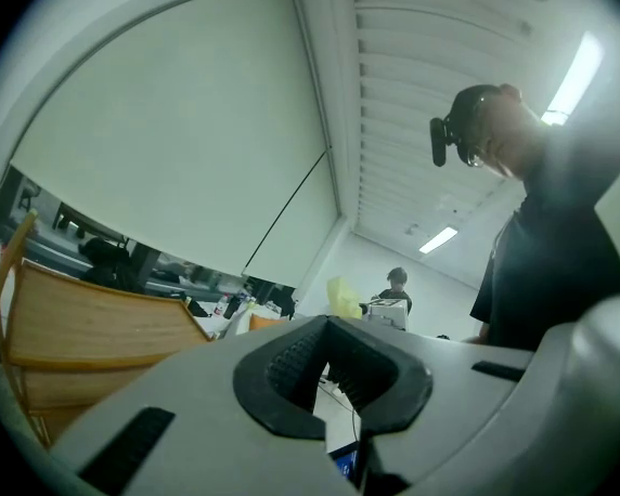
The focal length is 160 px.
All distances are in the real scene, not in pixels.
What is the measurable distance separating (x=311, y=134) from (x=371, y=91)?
2.644ft

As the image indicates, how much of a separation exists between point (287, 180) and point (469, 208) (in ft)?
8.059

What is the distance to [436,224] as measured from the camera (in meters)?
2.363

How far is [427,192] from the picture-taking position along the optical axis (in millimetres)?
1943

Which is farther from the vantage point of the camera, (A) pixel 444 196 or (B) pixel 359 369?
(A) pixel 444 196

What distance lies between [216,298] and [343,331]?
179.9 cm

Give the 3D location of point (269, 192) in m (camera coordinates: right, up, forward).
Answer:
(-0.366, 0.493, 1.395)

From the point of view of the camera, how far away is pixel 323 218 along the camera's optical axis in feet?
8.934

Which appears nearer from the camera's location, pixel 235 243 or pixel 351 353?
pixel 351 353

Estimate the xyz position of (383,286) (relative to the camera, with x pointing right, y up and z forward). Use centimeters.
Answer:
(165.6, -89.8, 349.0)

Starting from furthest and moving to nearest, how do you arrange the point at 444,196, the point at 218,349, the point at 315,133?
the point at 444,196, the point at 315,133, the point at 218,349

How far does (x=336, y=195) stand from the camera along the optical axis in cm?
280.2

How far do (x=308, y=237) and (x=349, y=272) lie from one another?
1.648m

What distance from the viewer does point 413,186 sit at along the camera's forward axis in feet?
6.648

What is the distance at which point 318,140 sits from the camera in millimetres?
1614

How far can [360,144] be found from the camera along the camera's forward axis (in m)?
1.895

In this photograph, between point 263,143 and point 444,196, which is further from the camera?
point 444,196

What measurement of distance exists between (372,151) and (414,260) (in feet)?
9.533

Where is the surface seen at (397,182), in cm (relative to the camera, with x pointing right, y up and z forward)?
(130.3, 98.4, 214.7)

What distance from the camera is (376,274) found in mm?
3600

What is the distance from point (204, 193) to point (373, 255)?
3.638 metres

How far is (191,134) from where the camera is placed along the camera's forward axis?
0.656 meters

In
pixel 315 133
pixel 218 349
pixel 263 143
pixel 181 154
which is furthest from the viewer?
pixel 315 133
